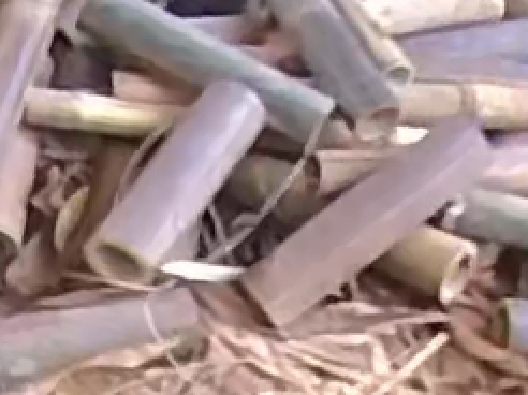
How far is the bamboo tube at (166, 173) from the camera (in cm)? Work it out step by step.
Edges: (246, 88), (106, 281)
True size ≈ 27.4 cm
Size in the image = √((246 - 106)² + (281 - 88)²) = 238 px
Focal length ≈ 1230 px
Distance = focal length · true size / size in the image = 1230 · 27.4 / 238 = 141.6 cm
